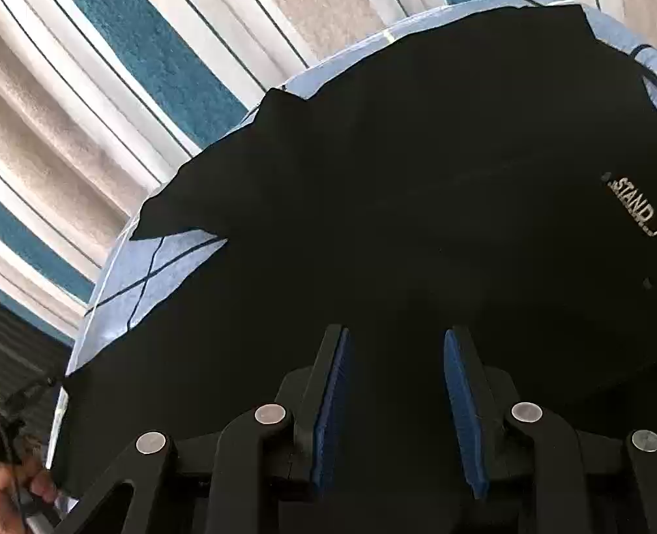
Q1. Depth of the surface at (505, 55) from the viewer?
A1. Depth: 23.3 centimeters.

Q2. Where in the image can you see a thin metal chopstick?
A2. I don't see any thin metal chopstick in this image.

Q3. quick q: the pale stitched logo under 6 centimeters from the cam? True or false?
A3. false

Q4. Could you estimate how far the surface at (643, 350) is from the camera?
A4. 9.6 centimeters or so.

